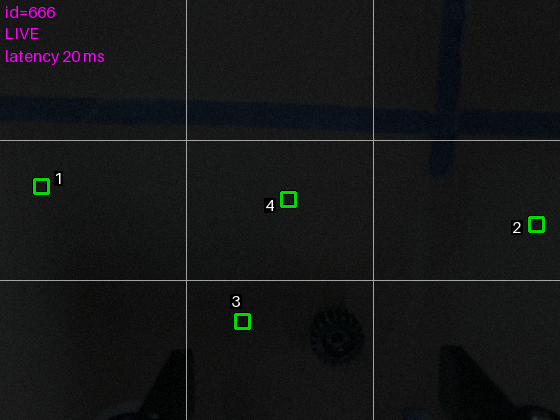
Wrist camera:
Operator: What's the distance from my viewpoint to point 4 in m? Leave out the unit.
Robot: 0.166
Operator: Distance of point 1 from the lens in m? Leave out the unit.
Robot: 0.165
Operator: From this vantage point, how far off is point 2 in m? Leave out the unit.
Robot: 0.168
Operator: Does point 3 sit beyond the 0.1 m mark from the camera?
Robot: yes
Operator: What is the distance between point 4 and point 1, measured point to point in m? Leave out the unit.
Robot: 0.101
